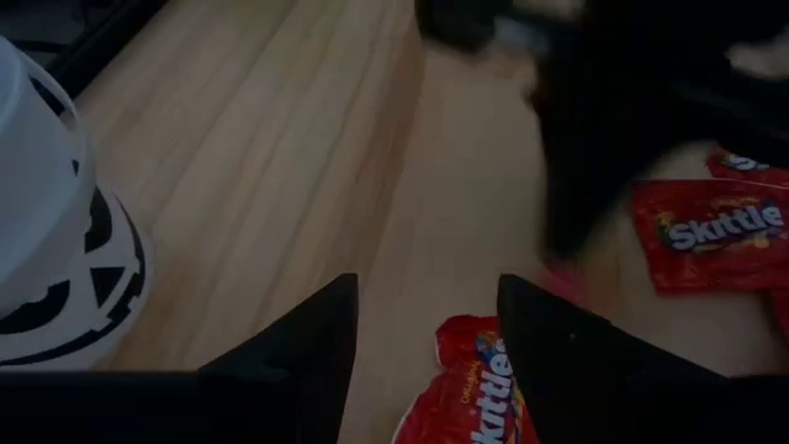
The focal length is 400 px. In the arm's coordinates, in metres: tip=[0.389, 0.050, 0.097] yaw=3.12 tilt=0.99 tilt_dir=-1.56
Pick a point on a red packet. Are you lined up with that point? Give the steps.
Red packet: pixel (480, 382)
Spot straight below the gripper: (430, 385)
Gap right in the picture ≈ 0.022 m
Gap up in the picture ≈ -0.001 m
Picture right, in the arm's axes = (cos(yaw), sin(yaw)) = (cos(3.12), sin(3.12)) = (-1.000, 0.022)
Picture up, in the arm's axes = (-sin(yaw), cos(yaw)) = (-0.022, -1.000)
Move = gap right × picture right + gap up × picture up = 0.022 × (-1.000, 0.022) + (-0.001) × (-0.022, -1.000) = (-0.022, 0.001) m
Target = tip + move = (0.389, 0.050) + (-0.022, 0.001) = (0.367, 0.051) m
Distance to move = √((-0.022)² + 0.001²) = 0.022 m
Lined up (within 0.02 m)? 0.022 ≥ 0.02, so no
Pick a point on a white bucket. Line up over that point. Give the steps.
White bucket: pixel (51, 247)
Spot straight below the gripper: (430, 385)
Gap right in the picture ≈ -0.146 m
Gap up in the picture ≈ 0.035 m
Picture right, in the arm's axes = (cos(yaw), sin(yaw)) = (cos(3.12), sin(3.12)) = (-1.000, 0.022)
Picture up, in the arm's axes = (-sin(yaw), cos(yaw)) = (-0.022, -1.000)
Move = gap right × picture right + gap up × picture up = -0.146 × (-1.000, 0.022) + 0.035 × (-0.022, -1.000) = (0.145, -0.038) m
Target = tip + move = (0.389, 0.050) + (0.145, -0.038) = (0.534, 0.012) m
Distance to move = √(0.145² + (-0.038)²) = 0.150 m
Lined up before the move (within 0.02 m)? 0.150 ≥ 0.02, so no
